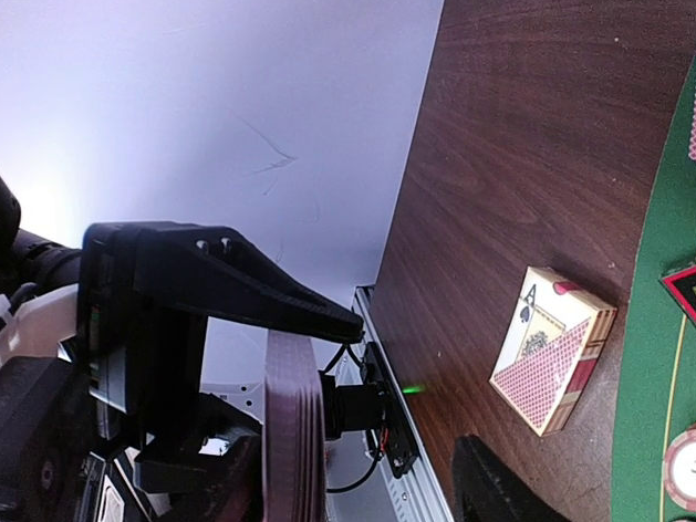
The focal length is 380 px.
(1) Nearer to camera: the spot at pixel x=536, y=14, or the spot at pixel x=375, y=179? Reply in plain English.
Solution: That's the spot at pixel x=536, y=14.
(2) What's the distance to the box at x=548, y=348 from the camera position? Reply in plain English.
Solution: 20 cm or so.
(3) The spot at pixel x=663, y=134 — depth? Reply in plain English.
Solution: Estimated at 14 cm.
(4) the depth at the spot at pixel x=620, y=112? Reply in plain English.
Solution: It's about 17 cm away.
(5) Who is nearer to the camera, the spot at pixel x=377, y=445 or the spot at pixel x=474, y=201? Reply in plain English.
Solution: Going with the spot at pixel x=474, y=201.
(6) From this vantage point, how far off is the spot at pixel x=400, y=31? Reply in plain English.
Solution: It's roughly 41 cm from the lens.
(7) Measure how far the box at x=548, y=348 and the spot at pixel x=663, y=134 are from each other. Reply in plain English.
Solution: 14 cm or so.
